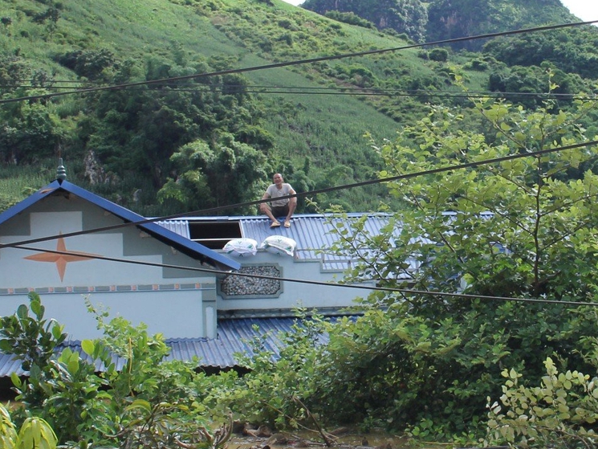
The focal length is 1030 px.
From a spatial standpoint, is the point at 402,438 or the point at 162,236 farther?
the point at 162,236

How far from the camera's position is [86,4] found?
7148cm

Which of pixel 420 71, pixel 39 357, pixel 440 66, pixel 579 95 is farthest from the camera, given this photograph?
pixel 420 71

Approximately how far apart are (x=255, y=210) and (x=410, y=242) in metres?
26.8

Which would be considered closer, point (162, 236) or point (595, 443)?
point (595, 443)

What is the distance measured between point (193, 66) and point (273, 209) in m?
34.4

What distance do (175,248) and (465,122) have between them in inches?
351

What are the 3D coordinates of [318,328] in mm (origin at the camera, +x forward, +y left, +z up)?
(13855, -273, -1396)

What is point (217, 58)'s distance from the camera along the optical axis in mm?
63759

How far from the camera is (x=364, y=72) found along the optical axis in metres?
62.6

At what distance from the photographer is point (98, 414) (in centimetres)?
730

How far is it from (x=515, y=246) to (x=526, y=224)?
0.28 meters

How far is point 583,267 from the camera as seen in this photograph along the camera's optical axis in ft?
37.8

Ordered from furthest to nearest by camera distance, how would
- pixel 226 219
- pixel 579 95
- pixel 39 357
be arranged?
pixel 226 219 → pixel 579 95 → pixel 39 357

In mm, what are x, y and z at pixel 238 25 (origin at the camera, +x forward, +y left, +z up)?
(75960, 4308, 14583)

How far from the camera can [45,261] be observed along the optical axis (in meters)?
20.6

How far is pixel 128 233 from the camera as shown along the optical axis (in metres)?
20.9

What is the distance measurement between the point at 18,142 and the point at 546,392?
46011mm

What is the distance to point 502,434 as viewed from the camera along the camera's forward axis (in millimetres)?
9767

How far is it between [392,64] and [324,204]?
33590mm

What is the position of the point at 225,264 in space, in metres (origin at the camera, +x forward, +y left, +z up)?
(21.35, 1.49, -0.83)

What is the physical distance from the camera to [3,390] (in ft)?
67.6
